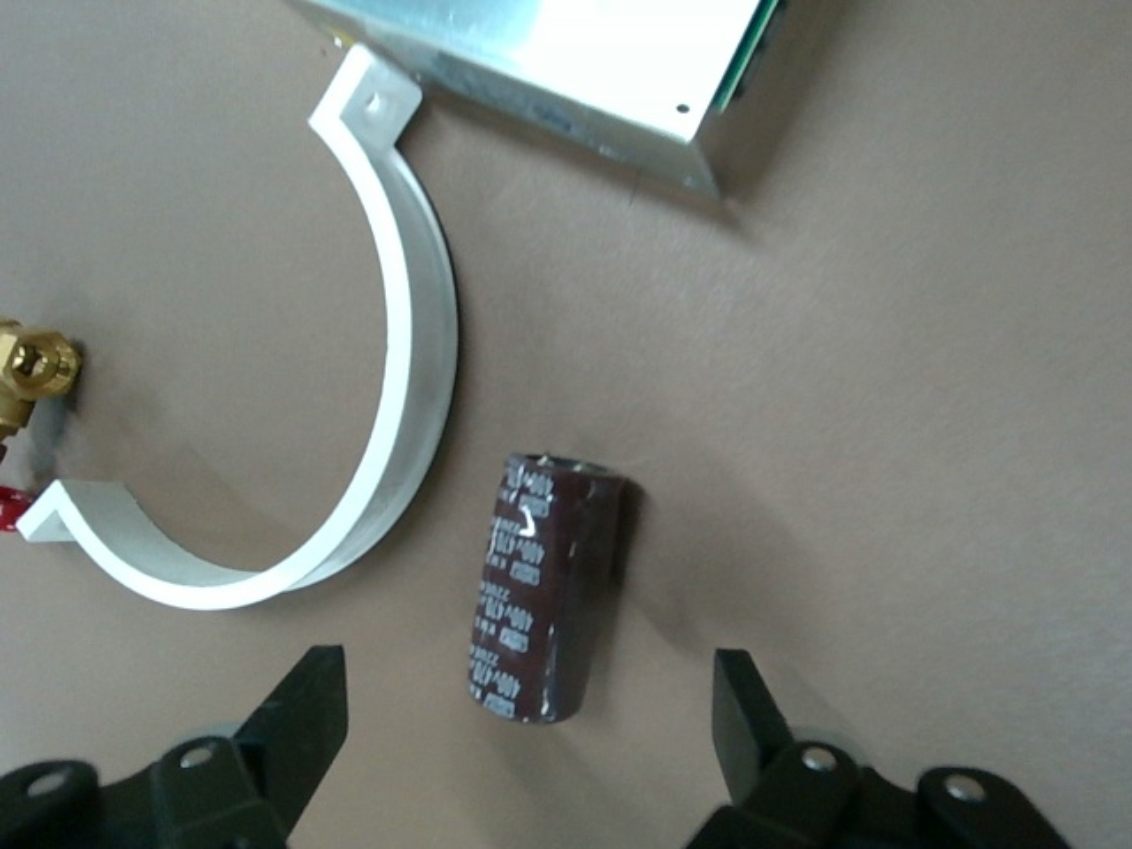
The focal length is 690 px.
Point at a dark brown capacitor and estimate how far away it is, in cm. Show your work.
Position in the image: (545, 586)
Opposite edges: (481, 576), (606, 603)
Size in the image = sqrt((606 - 481)^2 + (603 - 576)^2) = 128 px
Real size: about 3.2 cm
Distance from the camera = focal length * real size / size in the image = 690 * 3.2 / 128 = 17.2 cm
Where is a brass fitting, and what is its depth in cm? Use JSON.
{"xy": [36, 363], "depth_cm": 24.3}
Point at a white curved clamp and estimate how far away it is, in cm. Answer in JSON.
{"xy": [391, 407], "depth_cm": 17.8}
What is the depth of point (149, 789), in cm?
10.3
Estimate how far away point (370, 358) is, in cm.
20.8
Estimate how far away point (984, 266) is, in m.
0.15
